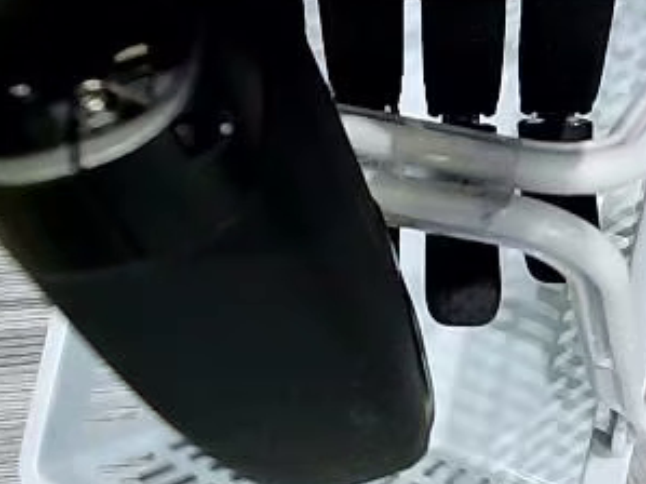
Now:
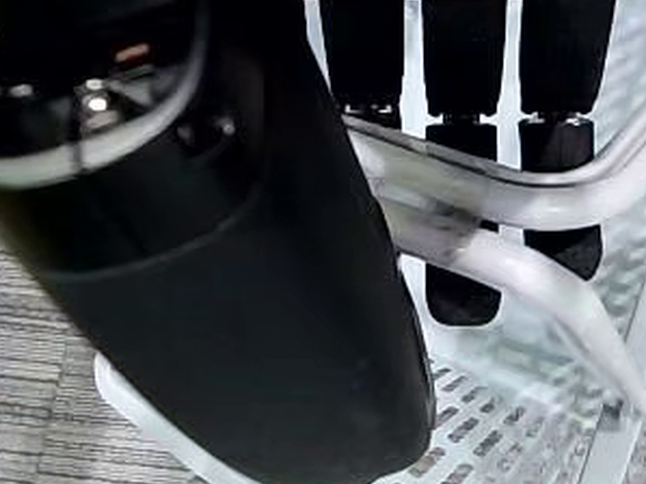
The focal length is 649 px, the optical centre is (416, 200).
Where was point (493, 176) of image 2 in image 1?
moved
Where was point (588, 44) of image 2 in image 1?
on the gripper
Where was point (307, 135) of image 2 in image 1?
on the gripper
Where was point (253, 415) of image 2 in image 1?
on the gripper
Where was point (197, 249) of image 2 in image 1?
on the gripper
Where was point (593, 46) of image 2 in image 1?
on the gripper
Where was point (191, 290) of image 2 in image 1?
on the gripper
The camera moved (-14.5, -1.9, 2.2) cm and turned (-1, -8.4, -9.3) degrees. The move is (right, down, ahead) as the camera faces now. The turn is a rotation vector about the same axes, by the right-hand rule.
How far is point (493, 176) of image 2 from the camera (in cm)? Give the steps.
Same point in image 1: it moved, so can't triangulate
Depth by eye ≈ 11.2 cm
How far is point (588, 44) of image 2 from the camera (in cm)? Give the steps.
Same point in image 1: it moves with the camera, so can't triangulate
Depth by eye ≈ 11.4 cm
